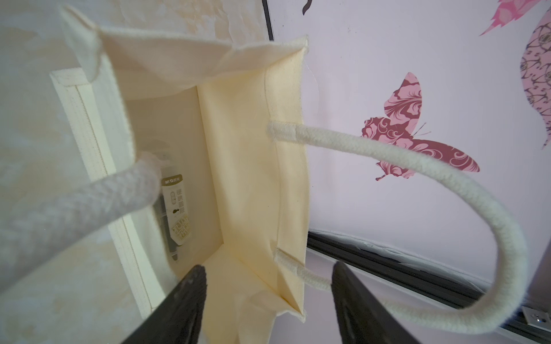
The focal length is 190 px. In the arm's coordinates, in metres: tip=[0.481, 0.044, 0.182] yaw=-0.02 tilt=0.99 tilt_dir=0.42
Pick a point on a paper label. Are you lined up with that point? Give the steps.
Paper label: pixel (175, 224)
Going straight down, the gripper lands at: (134, 207)
Offset right in the picture ≈ 0.034 m
Offset up in the picture ≈ -0.024 m
Picture right, in the arm's axes = (cos(yaw), sin(yaw)) = (cos(-0.02), sin(-0.02)) = (1.000, -0.020)
Picture up, in the arm's axes = (-sin(yaw), cos(yaw)) = (0.020, 1.000)
Move = offset right · picture right + offset up · picture up = 0.034 · (1.000, -0.020) + (-0.024) · (0.020, 1.000) = (0.034, -0.025) m
Target = tip + move = (0.481, 0.044) + (0.034, -0.025) = (0.515, 0.019) m
Distance to move = √(0.034² + (-0.025)²) = 0.042 m
Lined up (within 0.02 m)? 0.042 ≥ 0.02, so no
